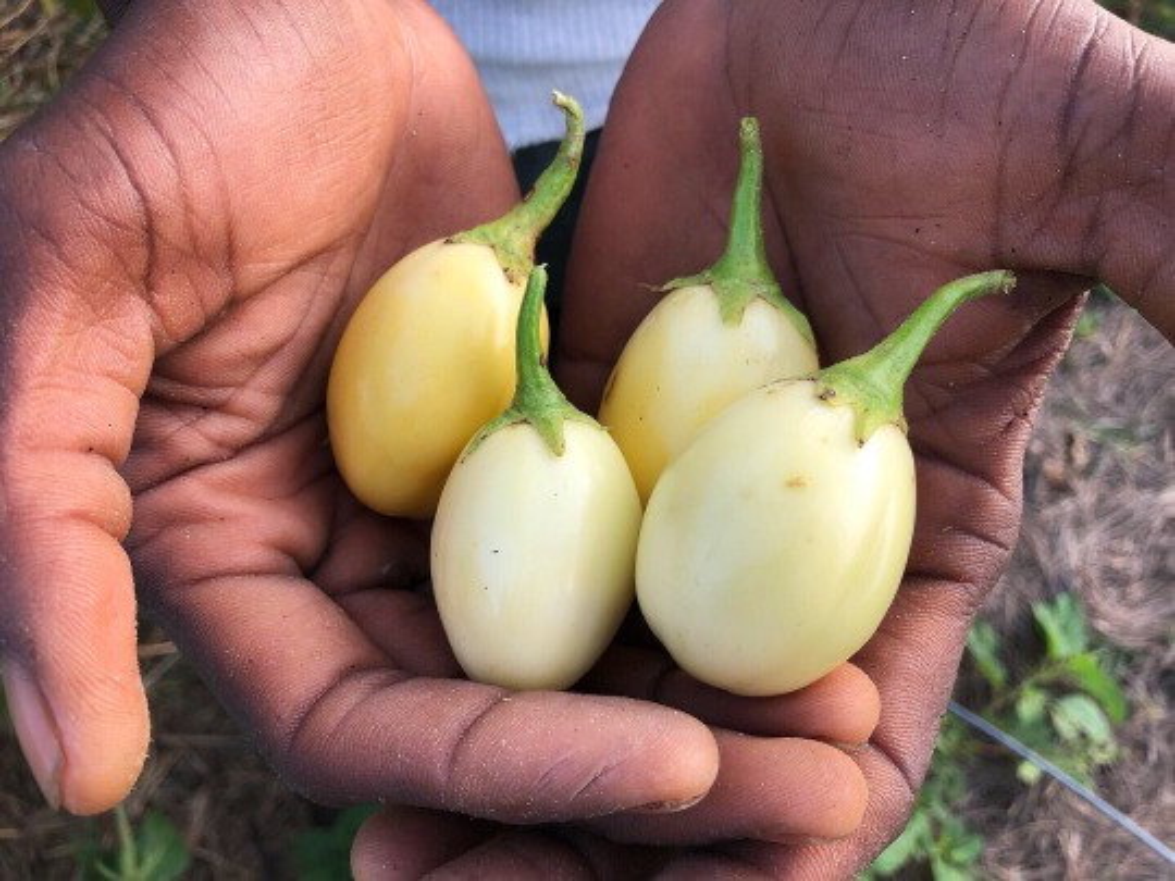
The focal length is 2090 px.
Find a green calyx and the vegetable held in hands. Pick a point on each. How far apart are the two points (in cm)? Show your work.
Green calyx: pixel (747, 246), depth ≈ 35.7 cm
Vegetable held in hands: pixel (536, 534), depth ≈ 32.4 cm
Gap in the image plane ≈ 5.9 cm
Depth gap = 35.7 - 32.4 = 3.3 cm
Distance = sqrt(gap in the image plane^2 + depth gap^2) = sqrt(5.9^2 + 3.3^2) = 6.8 cm
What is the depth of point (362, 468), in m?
0.360
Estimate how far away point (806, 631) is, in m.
0.316
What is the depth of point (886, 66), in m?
0.369
